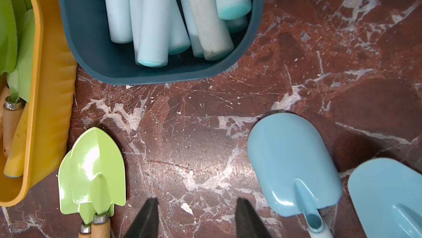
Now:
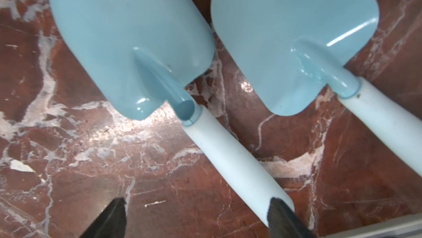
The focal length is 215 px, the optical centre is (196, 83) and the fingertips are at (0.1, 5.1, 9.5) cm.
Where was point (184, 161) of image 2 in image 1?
out of view
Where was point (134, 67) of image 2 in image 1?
[293, 188]
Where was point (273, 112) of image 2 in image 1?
out of view
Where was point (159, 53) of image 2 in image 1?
[310, 186]
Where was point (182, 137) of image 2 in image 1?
[297, 232]
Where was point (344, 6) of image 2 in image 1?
out of view
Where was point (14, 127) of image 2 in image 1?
[196, 185]
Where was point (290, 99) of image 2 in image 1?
out of view
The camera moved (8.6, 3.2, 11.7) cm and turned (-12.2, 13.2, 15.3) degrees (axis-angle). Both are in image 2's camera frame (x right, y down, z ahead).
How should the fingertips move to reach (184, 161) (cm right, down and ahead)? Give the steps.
In image 1: out of view, so can't triangulate
Estimated depth ≈ 15.7 cm
Right of the camera ≈ -0.9 cm
Down from the camera ≈ 5.3 cm
Offset = (right, down, depth) - fingertips = (-0.9, 5.3, 15.7) - (0.1, 5.1, 9.5) = (-1.0, 0.2, 6.2) cm
Between the fingers? no
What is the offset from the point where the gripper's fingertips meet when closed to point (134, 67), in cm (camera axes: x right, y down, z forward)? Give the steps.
In image 1: (293, 188)
Lens distortion: small
Without the rotation = (293, 188) rotated by (12.2, -13.2, -15.3) degrees = (249, 112)
Parallax in x = 249 - 134 = 115 px
Pixels from centre = 249 - 196 = 53 px
Depth = (focal length × move right - pixels from centre × move ahead) / parallax = (215 × 8.6 - 53 × 11.7) / 115 = (1849 - 620.1) / 115 = 1228.9 / 115 = 10.7 cm
Right of the camera = (x - centre x) × depth / focal length = (134 - 196) × 10.7 / 215 = -3.1 cm
Down from the camera = (y - centre y) × depth / focal length = (67 - 83) × 10.7 / 215 = -0.8 cm
Offset = (right, down, depth) - fingertips = (-3.1, -0.8, 10.7) - (0.1, 5.1, 9.5) = (-3.2, -5.9, 1.2) cm
Between the fingers? no
